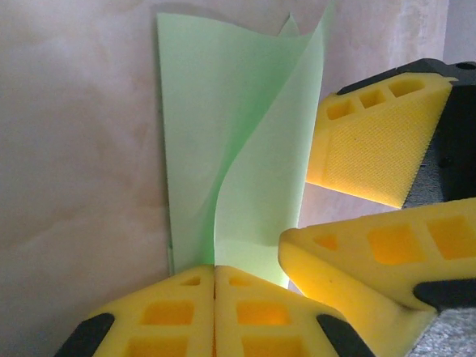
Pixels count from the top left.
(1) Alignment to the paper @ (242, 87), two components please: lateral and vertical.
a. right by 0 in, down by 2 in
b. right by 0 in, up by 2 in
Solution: b
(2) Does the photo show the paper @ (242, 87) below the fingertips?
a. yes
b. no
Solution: b
